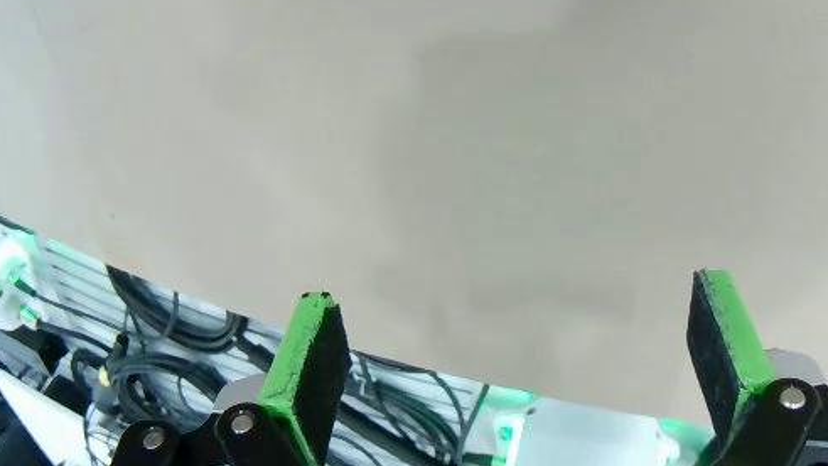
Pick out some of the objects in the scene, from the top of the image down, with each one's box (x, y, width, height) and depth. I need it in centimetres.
black object: [106, 265, 142, 88], 59.9 cm
black object: [233, 334, 40, 37], 58.0 cm
black object: [69, 350, 51, 65], 75.2 cm
black object: [106, 353, 118, 78], 70.4 cm

